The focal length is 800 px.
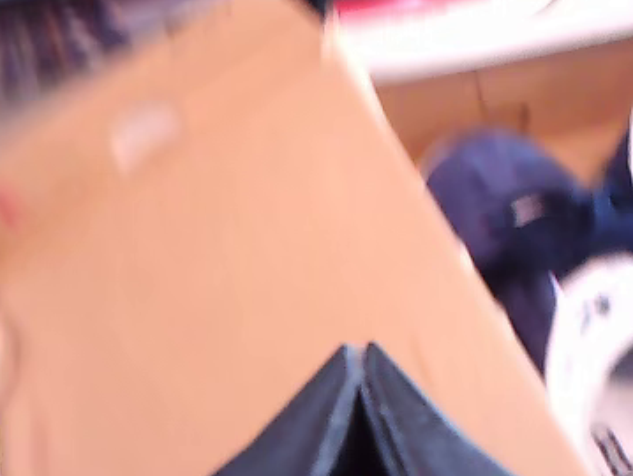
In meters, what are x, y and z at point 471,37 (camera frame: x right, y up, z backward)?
(0.077, 0.100, -0.389)

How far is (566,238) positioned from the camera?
0.30 meters

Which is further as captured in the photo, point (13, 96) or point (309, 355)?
point (13, 96)

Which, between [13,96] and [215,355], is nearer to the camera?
[215,355]

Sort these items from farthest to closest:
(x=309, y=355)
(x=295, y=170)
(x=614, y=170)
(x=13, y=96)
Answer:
(x=13, y=96), (x=614, y=170), (x=295, y=170), (x=309, y=355)

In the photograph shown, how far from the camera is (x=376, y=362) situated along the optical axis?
12.4 cm

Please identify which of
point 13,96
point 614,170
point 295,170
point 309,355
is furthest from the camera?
point 13,96

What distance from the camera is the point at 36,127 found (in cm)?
37.1

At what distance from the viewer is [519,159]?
38.0 centimetres

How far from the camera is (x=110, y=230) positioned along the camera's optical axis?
0.35 m

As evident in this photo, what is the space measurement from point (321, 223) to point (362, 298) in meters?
0.04

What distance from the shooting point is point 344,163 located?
303 mm

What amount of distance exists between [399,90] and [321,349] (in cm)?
18.3

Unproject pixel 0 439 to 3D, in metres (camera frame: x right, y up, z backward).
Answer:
(-0.120, -0.077, -0.314)

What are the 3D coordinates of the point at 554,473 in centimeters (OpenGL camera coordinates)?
(6.2, -6.1, -21.0)

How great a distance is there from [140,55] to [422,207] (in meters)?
0.16

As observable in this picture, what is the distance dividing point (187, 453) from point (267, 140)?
130 mm

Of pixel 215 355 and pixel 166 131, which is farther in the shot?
pixel 166 131

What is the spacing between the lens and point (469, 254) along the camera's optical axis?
0.32 m

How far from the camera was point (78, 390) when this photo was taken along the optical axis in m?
0.31

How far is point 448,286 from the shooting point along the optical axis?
25.3cm

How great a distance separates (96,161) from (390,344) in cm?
18.7

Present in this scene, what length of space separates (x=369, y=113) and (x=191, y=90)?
0.10 m
